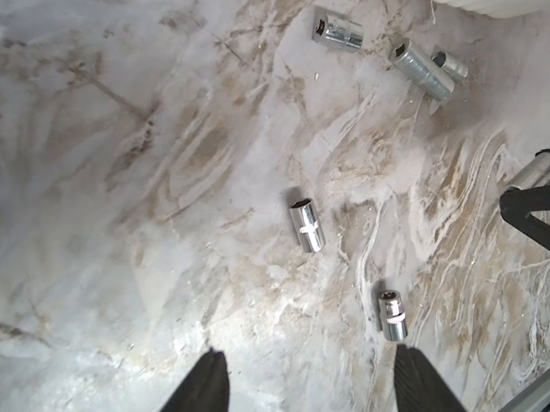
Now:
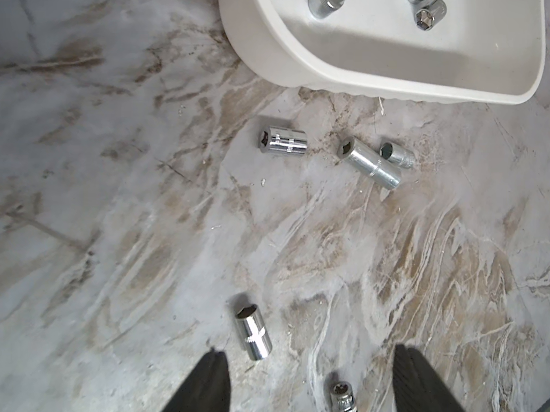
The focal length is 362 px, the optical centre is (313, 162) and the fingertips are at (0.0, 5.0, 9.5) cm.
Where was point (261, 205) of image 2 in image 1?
[315, 100]
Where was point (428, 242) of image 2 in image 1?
[474, 165]
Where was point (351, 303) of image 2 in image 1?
[399, 214]
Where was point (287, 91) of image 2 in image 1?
out of view
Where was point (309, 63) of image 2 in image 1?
out of view
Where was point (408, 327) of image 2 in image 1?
[453, 247]
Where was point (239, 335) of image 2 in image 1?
[293, 226]
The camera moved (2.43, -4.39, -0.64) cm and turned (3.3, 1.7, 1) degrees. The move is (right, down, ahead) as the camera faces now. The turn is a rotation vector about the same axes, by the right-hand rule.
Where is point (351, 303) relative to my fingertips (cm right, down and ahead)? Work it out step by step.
Match in image 1: (399, 214)
Lens distortion: small, but non-square pixels can throw off triangulation
Estimated depth ≈ 24.3 cm
Right of the camera ≈ 2.6 cm
Down from the camera ≈ 8.8 cm
Offset = (right, down, depth) - fingertips = (2.6, 8.8, 24.3) - (0.0, 5.0, 9.5) = (2.6, 3.8, 14.8) cm
Is that point where the fingertips would close? no
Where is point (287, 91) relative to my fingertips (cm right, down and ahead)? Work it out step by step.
Match in image 1: out of view, so can't triangulate
Estimated depth ≈ 22.2 cm
Right of the camera ≈ -1.6 cm
Down from the camera ≈ -4.1 cm
Offset = (right, down, depth) - fingertips = (-1.6, -4.1, 22.2) - (0.0, 5.0, 9.5) = (-1.6, -9.1, 12.7) cm
Is that point where the fingertips would close? no
